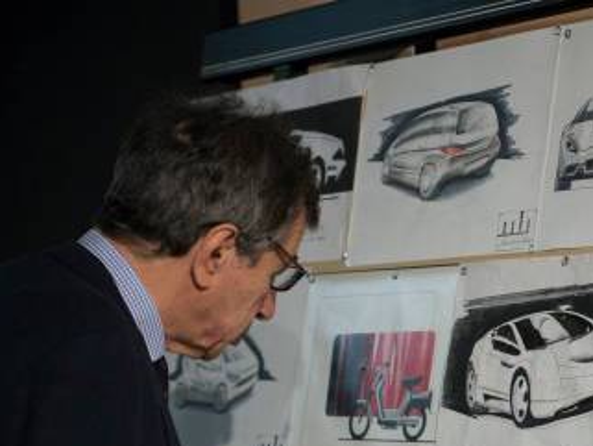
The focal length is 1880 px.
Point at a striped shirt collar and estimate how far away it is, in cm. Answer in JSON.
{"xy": [130, 291], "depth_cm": 175.2}
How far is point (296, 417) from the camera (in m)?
2.473
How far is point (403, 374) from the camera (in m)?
2.341
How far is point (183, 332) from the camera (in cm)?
184.6
